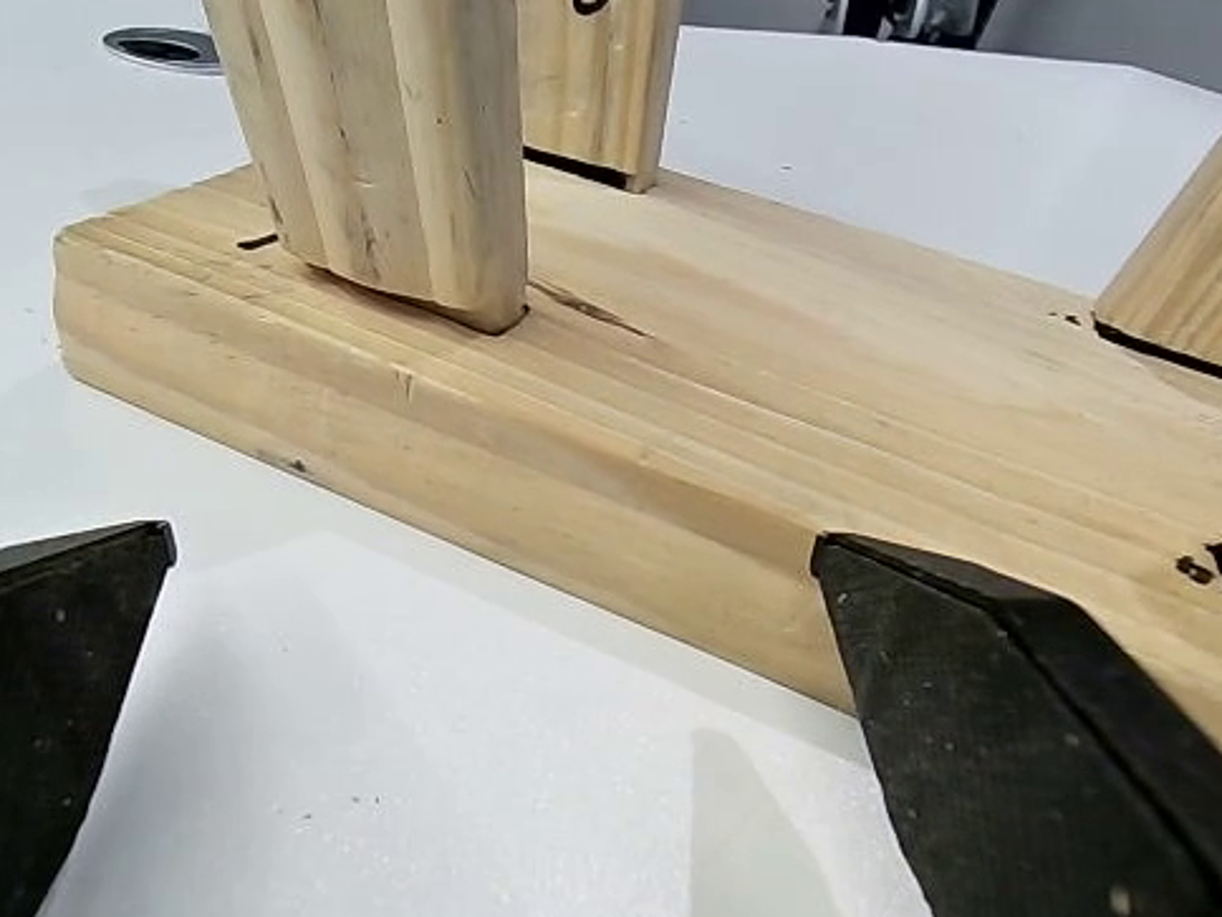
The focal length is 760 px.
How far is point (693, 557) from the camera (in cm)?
12.1
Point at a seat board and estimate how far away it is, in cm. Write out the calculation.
Position in the image: (539, 478)
Edges: (69, 228), (1220, 581)
Apparent size = sqrt((1220 - 69)**2 + (581 - 228)**2) = 1204 px
Real size ~ 20.5 cm
Distance = focal length * real size / apparent size = 760 * 20.5 / 1204 = 12.9 cm
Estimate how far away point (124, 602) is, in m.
0.086
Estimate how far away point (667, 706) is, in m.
0.120
